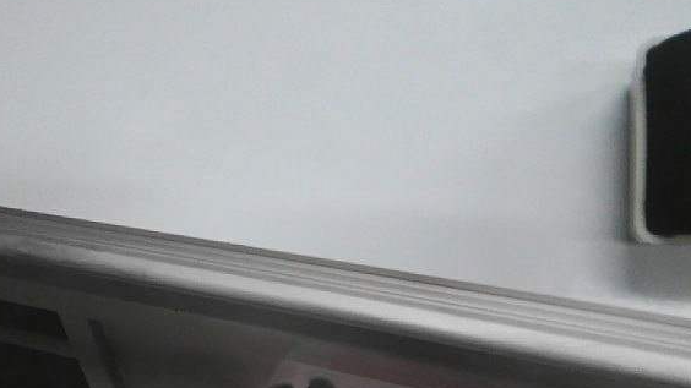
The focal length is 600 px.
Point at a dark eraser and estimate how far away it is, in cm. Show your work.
Pixel: (669, 135)
Endpoints: (660, 41), (660, 242)
Apparent size = 242 - 41 = 201 px
Physical size ≈ 5.6 cm
Distance from the camera = focal length · physical size / apparent size = 600 · 5.6 / 201 = 16.7 cm
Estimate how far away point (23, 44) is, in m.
0.256
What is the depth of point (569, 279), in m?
0.193
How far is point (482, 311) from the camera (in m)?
0.190
